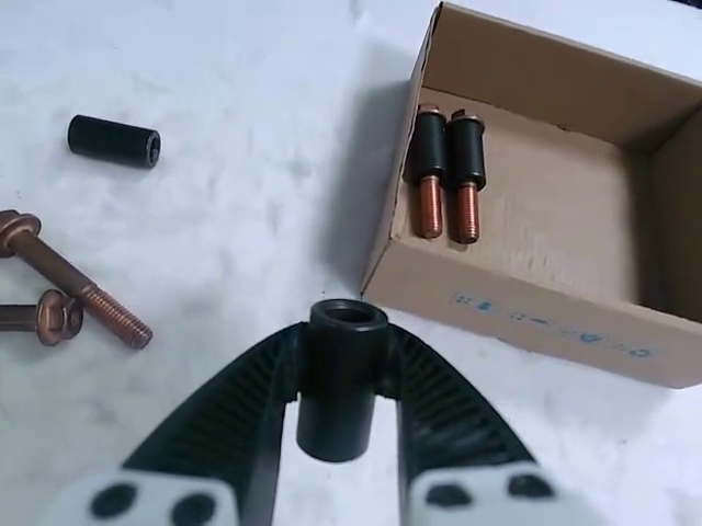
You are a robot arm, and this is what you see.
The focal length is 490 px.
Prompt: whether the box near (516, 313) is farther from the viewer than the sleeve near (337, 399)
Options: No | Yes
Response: Yes

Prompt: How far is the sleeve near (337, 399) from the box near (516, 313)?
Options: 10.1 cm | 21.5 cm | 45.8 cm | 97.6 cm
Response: 10.1 cm

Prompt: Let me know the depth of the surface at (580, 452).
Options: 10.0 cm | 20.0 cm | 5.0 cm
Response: 20.0 cm

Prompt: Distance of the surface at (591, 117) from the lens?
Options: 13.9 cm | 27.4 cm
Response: 27.4 cm

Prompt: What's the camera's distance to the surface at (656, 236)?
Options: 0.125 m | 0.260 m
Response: 0.260 m

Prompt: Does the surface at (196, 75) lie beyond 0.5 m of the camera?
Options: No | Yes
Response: No

